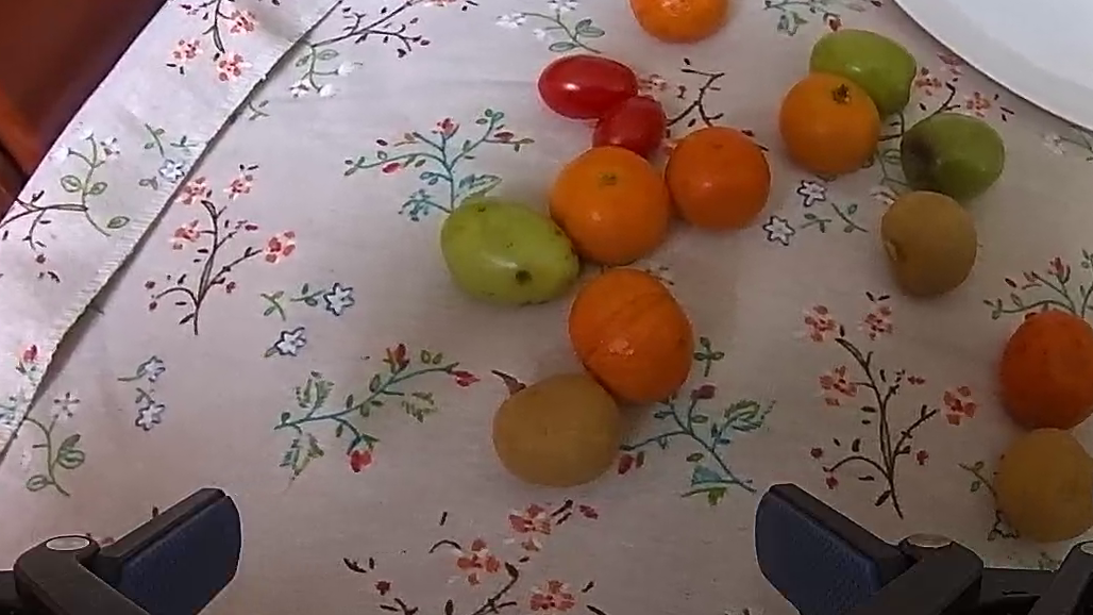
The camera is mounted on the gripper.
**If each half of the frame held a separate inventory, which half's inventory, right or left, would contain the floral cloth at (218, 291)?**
left

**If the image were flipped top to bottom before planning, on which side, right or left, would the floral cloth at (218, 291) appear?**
left

